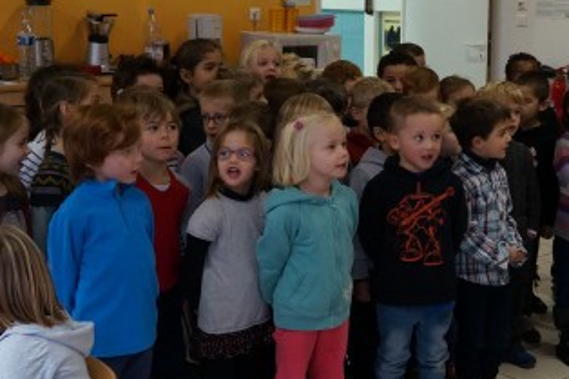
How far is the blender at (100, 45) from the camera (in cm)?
607.0
